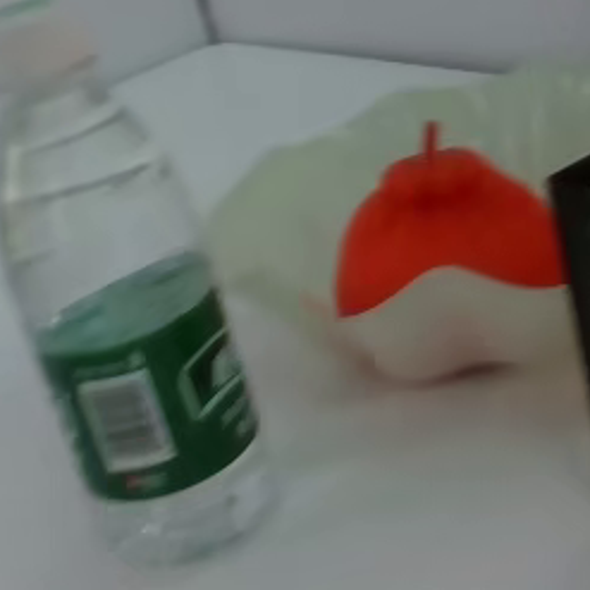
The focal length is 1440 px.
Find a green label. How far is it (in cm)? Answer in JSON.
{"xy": [154, 404], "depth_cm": 43.4}
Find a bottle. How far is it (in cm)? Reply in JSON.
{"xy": [106, 268], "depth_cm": 42.4}
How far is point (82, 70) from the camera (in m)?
0.42
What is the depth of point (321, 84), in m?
0.91
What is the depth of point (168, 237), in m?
0.43
